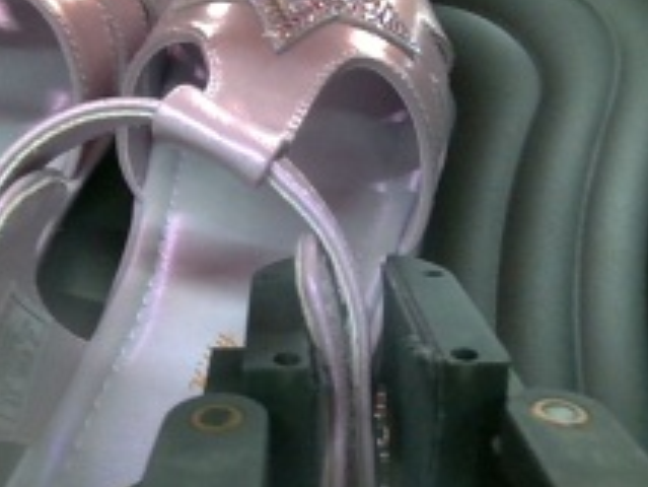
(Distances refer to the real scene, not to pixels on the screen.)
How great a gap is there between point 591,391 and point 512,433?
81 millimetres

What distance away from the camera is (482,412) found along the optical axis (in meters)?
0.076

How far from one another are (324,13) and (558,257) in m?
0.081

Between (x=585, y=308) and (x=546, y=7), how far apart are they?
0.339 feet

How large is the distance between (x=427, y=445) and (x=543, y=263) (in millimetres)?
95

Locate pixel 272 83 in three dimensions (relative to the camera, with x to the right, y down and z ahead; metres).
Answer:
(-0.008, -0.025, 0.106)

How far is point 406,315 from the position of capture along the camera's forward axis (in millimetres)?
87

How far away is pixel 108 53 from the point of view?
142mm

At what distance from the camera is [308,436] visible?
7.7 cm

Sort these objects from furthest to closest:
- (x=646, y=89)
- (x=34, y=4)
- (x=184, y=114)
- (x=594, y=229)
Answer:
1. (x=646, y=89)
2. (x=594, y=229)
3. (x=34, y=4)
4. (x=184, y=114)

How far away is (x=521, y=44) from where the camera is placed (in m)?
0.202

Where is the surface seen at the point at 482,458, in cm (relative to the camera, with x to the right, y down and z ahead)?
(1.8, 2.5, 7.6)

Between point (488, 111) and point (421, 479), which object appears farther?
point (488, 111)

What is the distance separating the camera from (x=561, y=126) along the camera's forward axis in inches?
7.30

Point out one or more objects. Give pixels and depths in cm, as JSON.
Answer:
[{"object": "black shelf", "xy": [558, 138], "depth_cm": 18.3}]

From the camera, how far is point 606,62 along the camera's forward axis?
0.195 meters

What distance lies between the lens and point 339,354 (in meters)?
0.088

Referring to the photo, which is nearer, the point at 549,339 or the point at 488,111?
the point at 549,339
